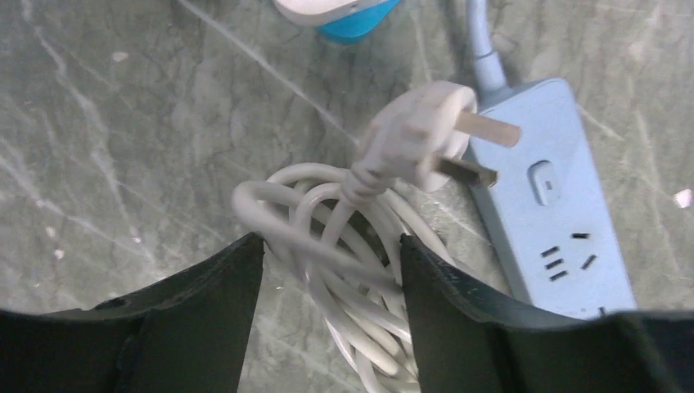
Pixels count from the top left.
Work out how far the surface at (178,198) is from the camera's viewpoint. Use cm. Number only.
15.9
how far between the surface at (530,295) and the surface at (127,223)
Use cm. Number only.
18.4
Distance between the surface at (572,210) and the surface at (444,206) please
Use cm. Number only.
5.3
Looking at this photo, what's the depth of the surface at (444,206)? Use cm. Number only.
17.0
The surface at (530,295) or the surface at (205,333), which one's closer?
surface at (205,333)
